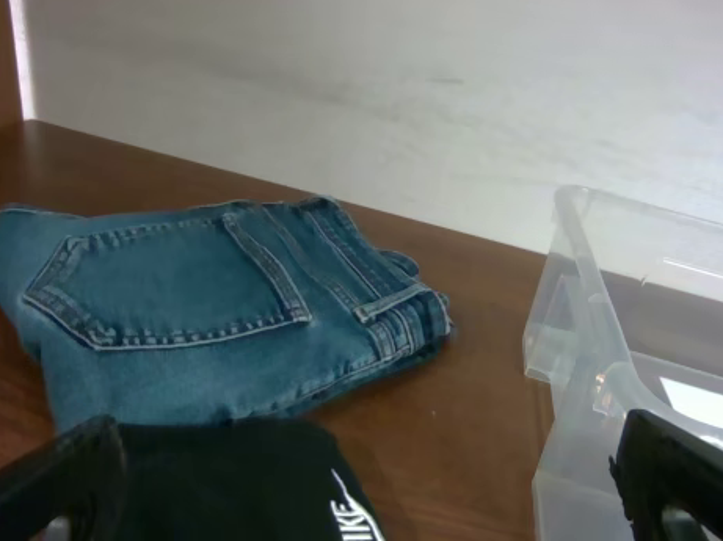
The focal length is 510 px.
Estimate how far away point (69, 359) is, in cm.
26.1
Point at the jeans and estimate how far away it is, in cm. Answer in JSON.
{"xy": [212, 314], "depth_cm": 31.2}
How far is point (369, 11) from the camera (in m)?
0.543
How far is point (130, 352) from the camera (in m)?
0.271
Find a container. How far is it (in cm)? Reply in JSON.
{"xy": [704, 323], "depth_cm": 44.7}
